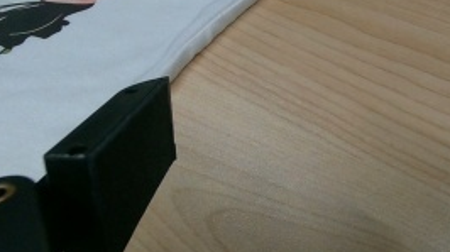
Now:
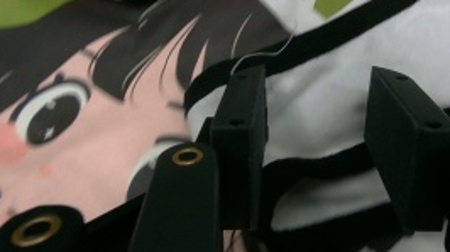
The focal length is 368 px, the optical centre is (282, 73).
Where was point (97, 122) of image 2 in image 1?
out of view
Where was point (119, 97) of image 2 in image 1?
out of view
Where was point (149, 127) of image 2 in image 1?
out of view
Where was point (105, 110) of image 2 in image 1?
out of view
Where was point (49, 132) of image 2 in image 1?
out of view
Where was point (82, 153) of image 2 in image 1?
out of view
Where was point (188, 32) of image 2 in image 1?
out of view
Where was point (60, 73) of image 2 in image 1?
out of view
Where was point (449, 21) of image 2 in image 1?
out of view
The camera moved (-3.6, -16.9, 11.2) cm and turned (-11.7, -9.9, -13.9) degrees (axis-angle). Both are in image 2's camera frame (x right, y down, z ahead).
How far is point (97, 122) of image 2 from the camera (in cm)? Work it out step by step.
Match in image 1: out of view, so can't triangulate
Depth by eye ≈ 11.3 cm
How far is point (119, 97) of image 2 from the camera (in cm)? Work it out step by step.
Match in image 1: out of view, so can't triangulate
Depth by eye ≈ 11.7 cm
